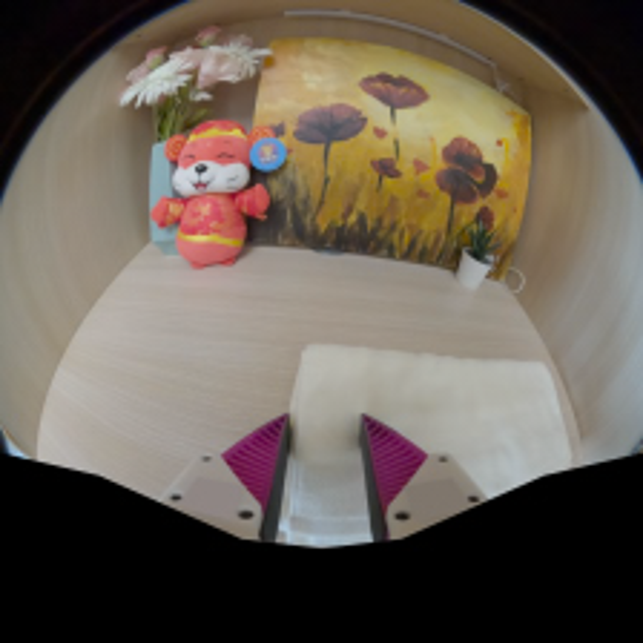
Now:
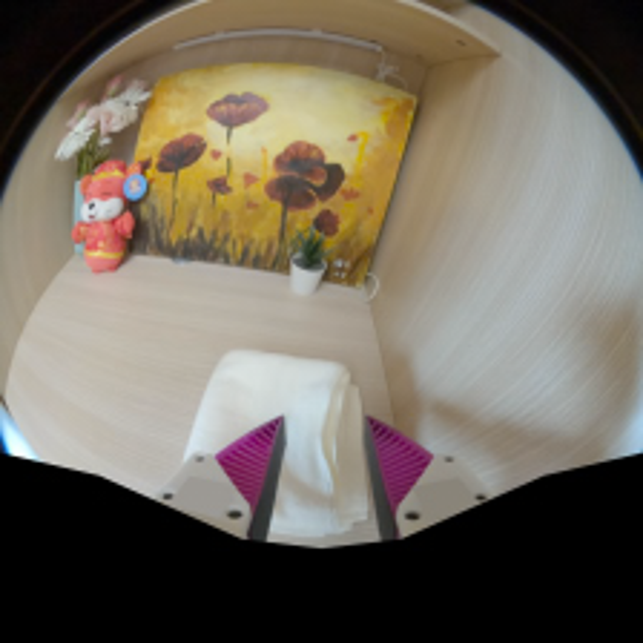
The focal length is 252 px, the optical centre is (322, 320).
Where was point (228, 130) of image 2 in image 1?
[391, 110]
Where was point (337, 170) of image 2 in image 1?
[491, 170]
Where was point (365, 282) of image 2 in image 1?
[507, 276]
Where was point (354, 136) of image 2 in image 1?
[500, 141]
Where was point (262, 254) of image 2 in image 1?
[429, 247]
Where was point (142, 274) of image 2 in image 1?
[284, 267]
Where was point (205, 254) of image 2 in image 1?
[364, 244]
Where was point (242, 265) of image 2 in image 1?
[405, 259]
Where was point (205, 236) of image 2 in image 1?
[367, 224]
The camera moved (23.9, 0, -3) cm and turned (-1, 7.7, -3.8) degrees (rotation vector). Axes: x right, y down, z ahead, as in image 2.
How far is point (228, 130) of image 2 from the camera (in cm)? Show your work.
Same point in image 1: (391, 110)
Lens distortion: too large to triangulate
Estimated depth ≈ 29.6 cm
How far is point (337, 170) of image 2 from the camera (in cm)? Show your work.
Same point in image 1: (491, 170)
Lens distortion: too large to triangulate
Estimated depth ≈ 35.2 cm
